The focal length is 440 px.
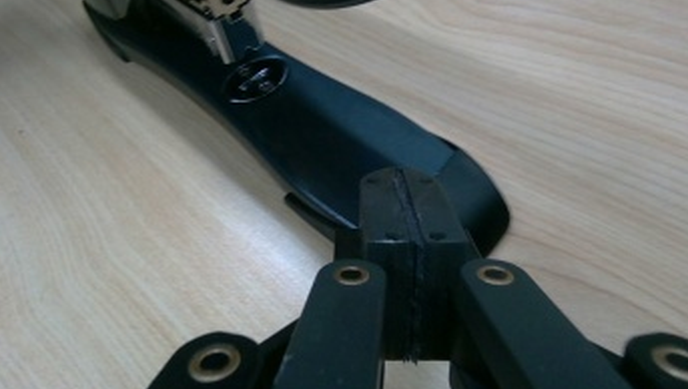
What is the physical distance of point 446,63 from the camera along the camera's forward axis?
0.19 m

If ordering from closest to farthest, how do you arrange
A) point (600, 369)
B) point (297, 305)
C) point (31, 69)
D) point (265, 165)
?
point (600, 369)
point (297, 305)
point (265, 165)
point (31, 69)

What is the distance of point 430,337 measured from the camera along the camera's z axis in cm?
7.6

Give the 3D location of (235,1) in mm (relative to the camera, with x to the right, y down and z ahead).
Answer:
(-37, -67, 148)

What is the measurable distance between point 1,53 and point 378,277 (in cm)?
27.7

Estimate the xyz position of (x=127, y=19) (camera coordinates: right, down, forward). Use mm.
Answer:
(-102, -83, 205)

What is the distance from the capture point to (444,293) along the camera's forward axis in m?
0.07

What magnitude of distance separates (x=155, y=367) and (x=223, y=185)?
0.07m

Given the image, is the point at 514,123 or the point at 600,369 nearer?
the point at 600,369

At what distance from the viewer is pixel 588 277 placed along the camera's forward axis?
0.410ft

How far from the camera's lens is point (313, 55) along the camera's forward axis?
203 mm

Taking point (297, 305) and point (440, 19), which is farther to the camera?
point (440, 19)

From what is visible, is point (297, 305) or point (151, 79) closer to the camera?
point (297, 305)

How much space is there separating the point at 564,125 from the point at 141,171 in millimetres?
164

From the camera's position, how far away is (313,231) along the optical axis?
0.484 ft

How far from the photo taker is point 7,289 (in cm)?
15.2

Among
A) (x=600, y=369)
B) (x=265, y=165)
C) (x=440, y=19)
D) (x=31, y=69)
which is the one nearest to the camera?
(x=600, y=369)

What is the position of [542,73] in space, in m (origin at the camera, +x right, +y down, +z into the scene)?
(0.082, -0.050, 0.175)

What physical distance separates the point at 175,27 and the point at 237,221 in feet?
0.33

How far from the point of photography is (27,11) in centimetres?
26.8

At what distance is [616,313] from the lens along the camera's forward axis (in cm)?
11.8

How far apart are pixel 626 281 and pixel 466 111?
0.266 feet
